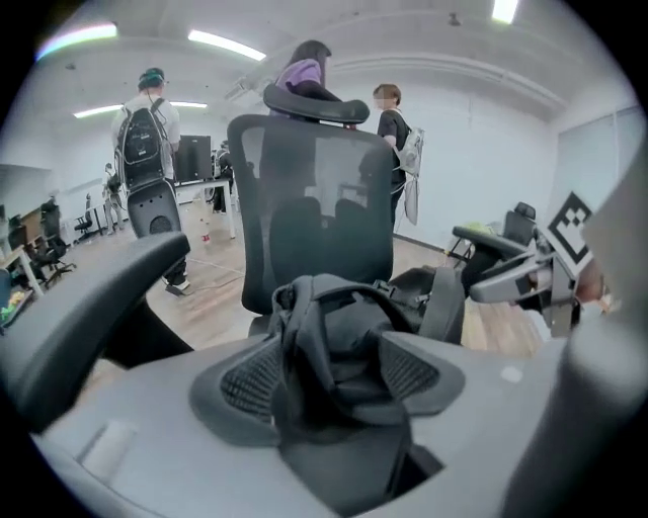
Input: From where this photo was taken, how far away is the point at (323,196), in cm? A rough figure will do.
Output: Around 40 cm.
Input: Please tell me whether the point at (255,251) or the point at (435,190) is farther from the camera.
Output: The point at (435,190).
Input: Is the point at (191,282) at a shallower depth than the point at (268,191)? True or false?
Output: False.
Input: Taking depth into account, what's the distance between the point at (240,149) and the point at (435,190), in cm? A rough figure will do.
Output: Around 266 cm.
